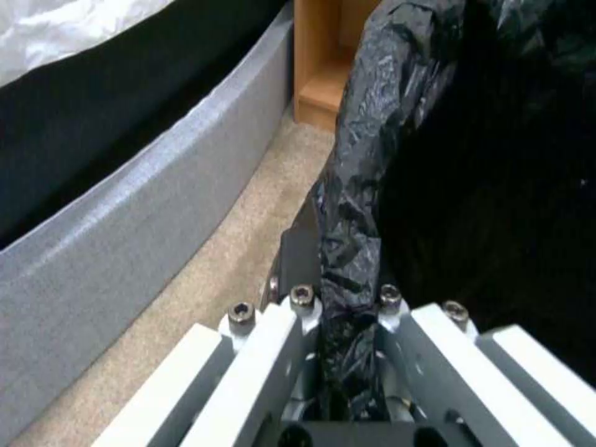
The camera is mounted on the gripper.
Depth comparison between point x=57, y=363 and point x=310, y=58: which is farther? Of point x=57, y=363 and point x=310, y=58, the camera is farther from point x=310, y=58.
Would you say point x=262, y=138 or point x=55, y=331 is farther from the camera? Seen from the camera, of point x=262, y=138 and point x=55, y=331 the further one is point x=262, y=138.
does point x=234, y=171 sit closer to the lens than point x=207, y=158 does no
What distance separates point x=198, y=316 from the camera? In camera coordinates, point x=198, y=316 has a depth of 0.518m.
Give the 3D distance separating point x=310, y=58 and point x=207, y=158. Taking depth into account, point x=310, y=58 and point x=207, y=158 are 0.408m apart.
